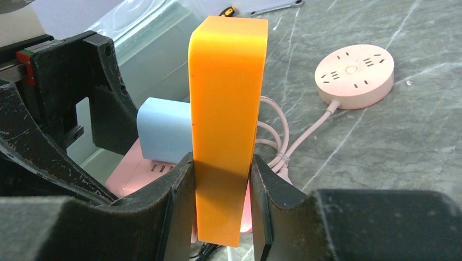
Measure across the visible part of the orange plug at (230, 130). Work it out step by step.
Real size ≈ 3.1 cm
Opposite edges: (192, 126), (256, 134)
Size in the image = sqrt((256 - 192)^2 + (134 - 126)^2) = 64 px
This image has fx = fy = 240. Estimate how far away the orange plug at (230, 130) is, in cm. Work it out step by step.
Depth = focal length * real size / size in the image = 240 * 3.1 / 64 = 11.6 cm
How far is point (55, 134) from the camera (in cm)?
16.8
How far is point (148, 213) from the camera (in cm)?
7.2
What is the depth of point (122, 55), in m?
0.271
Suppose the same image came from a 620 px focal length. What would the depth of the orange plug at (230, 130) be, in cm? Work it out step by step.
Depth = focal length * real size / size in the image = 620 * 3.1 / 64 = 30.0 cm
